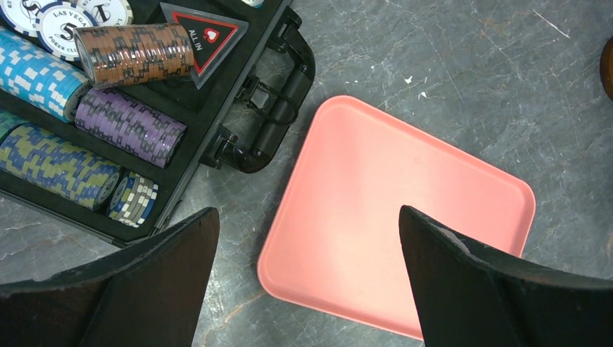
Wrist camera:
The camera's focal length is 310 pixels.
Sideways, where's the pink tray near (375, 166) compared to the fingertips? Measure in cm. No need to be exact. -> Right: 7 cm
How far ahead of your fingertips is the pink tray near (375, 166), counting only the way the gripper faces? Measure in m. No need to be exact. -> ~0.15 m
